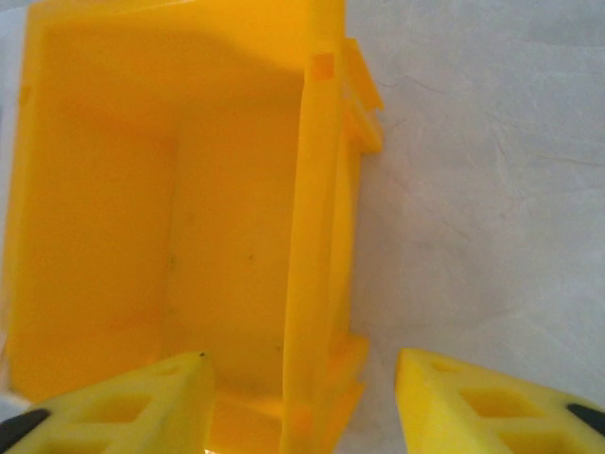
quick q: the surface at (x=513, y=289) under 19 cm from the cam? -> Yes.
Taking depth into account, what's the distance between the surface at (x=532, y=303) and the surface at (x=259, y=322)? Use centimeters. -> 11.6 cm.
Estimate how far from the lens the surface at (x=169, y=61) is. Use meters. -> 0.152 m.
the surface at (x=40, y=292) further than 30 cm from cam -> No.
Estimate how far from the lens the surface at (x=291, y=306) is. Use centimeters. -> 9.5 cm.
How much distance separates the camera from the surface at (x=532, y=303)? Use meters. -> 0.139 m.
